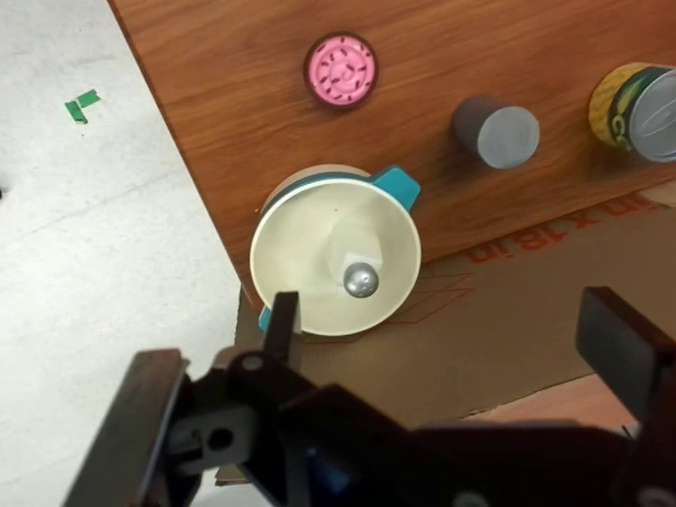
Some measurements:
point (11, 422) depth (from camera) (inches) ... 52.1
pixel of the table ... (238, 127)
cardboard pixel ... (498, 330)
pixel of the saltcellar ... (361, 280)
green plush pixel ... no green plush visible
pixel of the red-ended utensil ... no red-ended utensil visible
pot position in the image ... (294, 232)
